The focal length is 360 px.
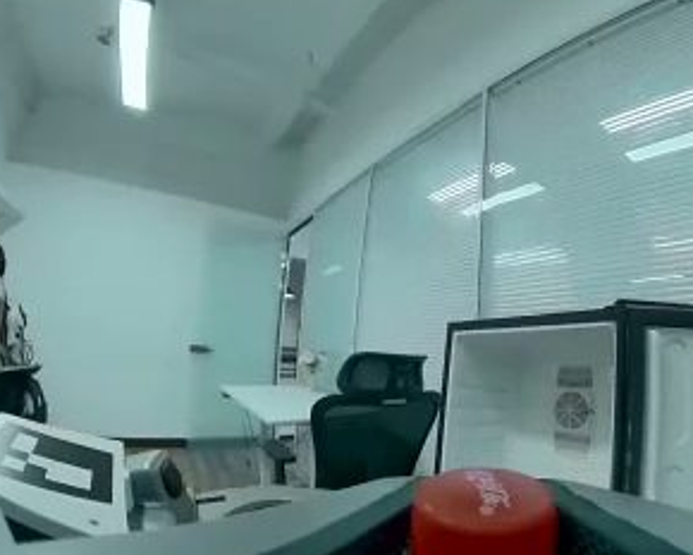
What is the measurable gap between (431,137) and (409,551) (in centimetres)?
206.6

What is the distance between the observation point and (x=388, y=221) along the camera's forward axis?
7.065 ft

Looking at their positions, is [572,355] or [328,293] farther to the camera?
[328,293]

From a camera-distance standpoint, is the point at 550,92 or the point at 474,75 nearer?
the point at 550,92

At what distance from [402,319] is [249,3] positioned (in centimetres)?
250.0

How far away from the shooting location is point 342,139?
10.161 ft

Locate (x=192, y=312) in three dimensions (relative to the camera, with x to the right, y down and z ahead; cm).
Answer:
(-151.3, 31.8, 367.1)

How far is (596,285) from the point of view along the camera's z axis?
888 mm

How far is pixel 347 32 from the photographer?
8.423 feet

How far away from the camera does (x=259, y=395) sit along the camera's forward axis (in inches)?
87.34

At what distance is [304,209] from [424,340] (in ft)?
7.811

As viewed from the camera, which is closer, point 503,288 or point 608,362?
point 608,362

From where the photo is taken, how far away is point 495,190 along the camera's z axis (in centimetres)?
136.9

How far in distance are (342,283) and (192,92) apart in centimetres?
252.3

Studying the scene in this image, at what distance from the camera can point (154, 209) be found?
3.651 meters

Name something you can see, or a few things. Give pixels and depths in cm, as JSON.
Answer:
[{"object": "fridge", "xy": [639, 398], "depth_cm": 33.7}]

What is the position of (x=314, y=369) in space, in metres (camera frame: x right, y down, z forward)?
(-0.237, 0.625, 2.535)

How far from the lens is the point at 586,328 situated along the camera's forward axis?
0.468m
